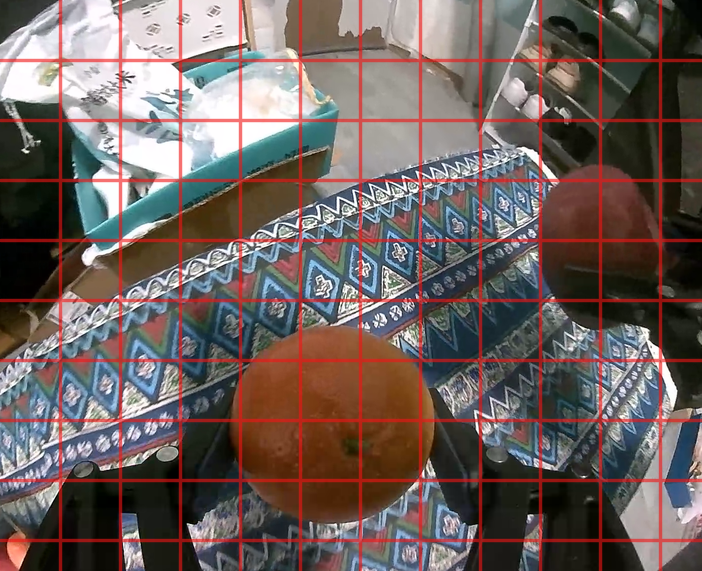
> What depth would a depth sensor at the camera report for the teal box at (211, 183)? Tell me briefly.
Around 12.6 inches.
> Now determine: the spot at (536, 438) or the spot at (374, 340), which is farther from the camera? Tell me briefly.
The spot at (536, 438), I'd say.
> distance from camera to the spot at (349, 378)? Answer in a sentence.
That's 3.1 inches.
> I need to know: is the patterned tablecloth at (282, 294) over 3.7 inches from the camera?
Yes
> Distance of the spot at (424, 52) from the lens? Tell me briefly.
Maybe 49.7 inches.
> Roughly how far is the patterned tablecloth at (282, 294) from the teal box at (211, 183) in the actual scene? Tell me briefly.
Around 7.8 inches, point to point.
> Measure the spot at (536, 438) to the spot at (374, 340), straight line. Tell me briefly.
Roughly 8.6 inches.
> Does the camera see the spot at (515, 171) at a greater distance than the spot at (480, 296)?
Yes
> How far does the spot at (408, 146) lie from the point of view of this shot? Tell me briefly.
36.2 inches from the camera.
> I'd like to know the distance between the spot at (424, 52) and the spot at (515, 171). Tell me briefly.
roughly 57.7 inches
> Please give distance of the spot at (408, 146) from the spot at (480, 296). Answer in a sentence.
I'd say 31.8 inches.
